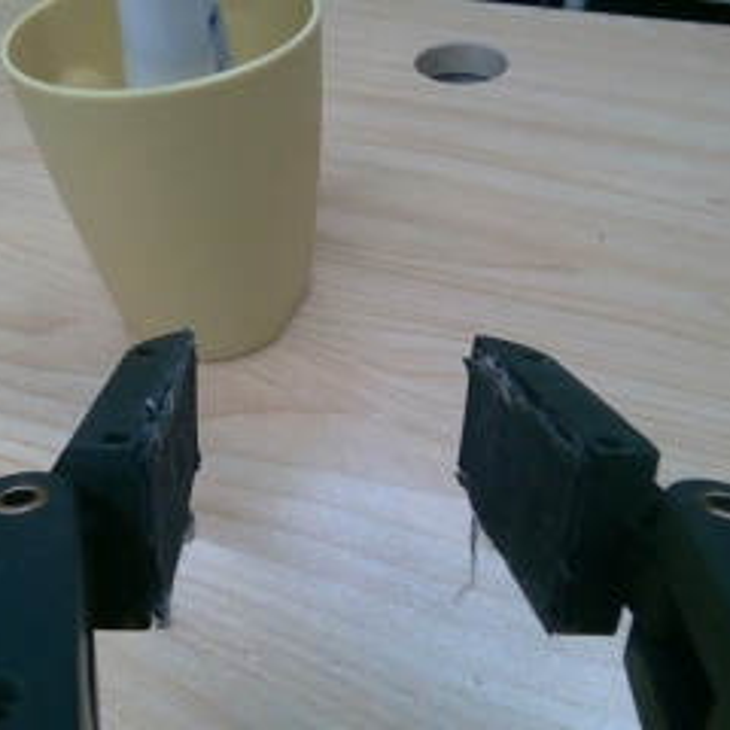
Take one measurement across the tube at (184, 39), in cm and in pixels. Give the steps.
Physical span ≈ 2.4 cm
Edge pixels: (122, 45), (225, 36)
Span in pixels = sqrt((225 - 122)^2 + (45 - 36)^2) = 103 px
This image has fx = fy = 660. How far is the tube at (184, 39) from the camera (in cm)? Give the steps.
Distance = focal length * physical span / span in pixels = 660 * 2.4 / 103 = 15.4 cm
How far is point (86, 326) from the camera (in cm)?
24.6
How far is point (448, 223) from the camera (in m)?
0.27
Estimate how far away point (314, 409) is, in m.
0.21
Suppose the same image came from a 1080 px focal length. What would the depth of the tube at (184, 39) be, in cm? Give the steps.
Distance = focal length * physical span / span in pixels = 1080 * 2.4 / 103 = 25.2 cm
